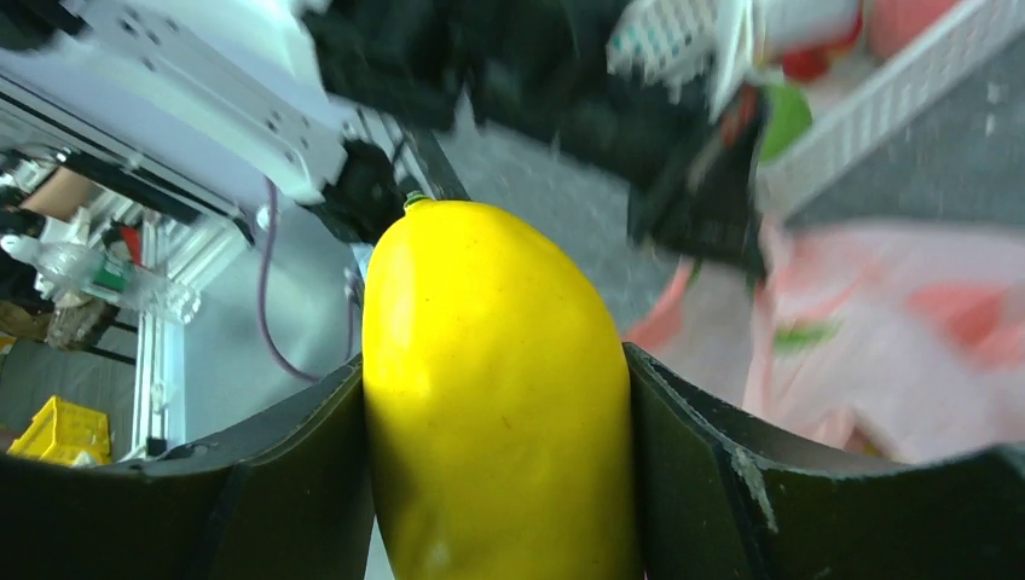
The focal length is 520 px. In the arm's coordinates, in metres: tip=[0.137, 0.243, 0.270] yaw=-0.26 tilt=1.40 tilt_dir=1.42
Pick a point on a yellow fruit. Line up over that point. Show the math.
Yellow fruit: pixel (496, 380)
Going straight down, the gripper lands at: (505, 352)
Error right in the picture ≈ 0.020 m
Error up in the picture ≈ -0.022 m
Picture right, in the arm's axes = (cos(yaw), sin(yaw)) = (cos(-0.26), sin(-0.26)) = (0.966, -0.257)
Picture up, in the arm's axes = (-sin(yaw), cos(yaw)) = (0.257, 0.966)
Move = error right × picture right + error up × picture up = 0.020 × (0.966, -0.257) + (-0.022) × (0.257, 0.966) = (0.014, -0.026) m
New position = tip + move = (0.137, 0.243) + (0.014, -0.026) = (0.151, 0.217) m
Length of the move = √(0.014² + (-0.026)²) = 0.030 m
Lined up before the move (within 0.02 m)? 0.030 ≥ 0.02, so no
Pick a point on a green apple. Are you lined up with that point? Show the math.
Green apple: pixel (788, 103)
Going straight down, the gripper lands at: (505, 352)
Error right in the picture ≈ 0.104 m
Error up in the picture ≈ 0.222 m
Picture right, in the arm's axes = (cos(yaw), sin(yaw)) = (cos(-0.26), sin(-0.26)) = (0.966, -0.257)
Picture up, in the arm's axes = (-sin(yaw), cos(yaw)) = (0.257, 0.966)
Move = error right × picture right + error up × picture up = 0.104 × (0.966, -0.257) + 0.222 × (0.257, 0.966) = (0.158, 0.188) m
New position = tip + move = (0.137, 0.243) + (0.158, 0.188) = (0.295, 0.431) m
Length of the move = √(0.158² + 0.188²) = 0.246 m
Lined up (within 0.02 m)? 0.246 ≥ 0.02, so no
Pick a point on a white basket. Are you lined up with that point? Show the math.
White basket: pixel (940, 63)
Going straight down, the gripper lands at: (505, 352)
Error right in the picture ≈ 0.192 m
Error up in the picture ≈ 0.227 m
Picture right, in the arm's axes = (cos(yaw), sin(yaw)) = (cos(-0.26), sin(-0.26)) = (0.966, -0.257)
Picture up, in the arm's axes = (-sin(yaw), cos(yaw)) = (0.257, 0.966)
Move = error right × picture right + error up × picture up = 0.192 × (0.966, -0.257) + 0.227 × (0.257, 0.966) = (0.244, 0.170) m
New position = tip + move = (0.137, 0.243) + (0.244, 0.170) = (0.381, 0.413) m
Length of the move = √(0.244² + 0.170²) = 0.297 m
Lined up (within 0.02 m)? 0.297 ≥ 0.02, so no
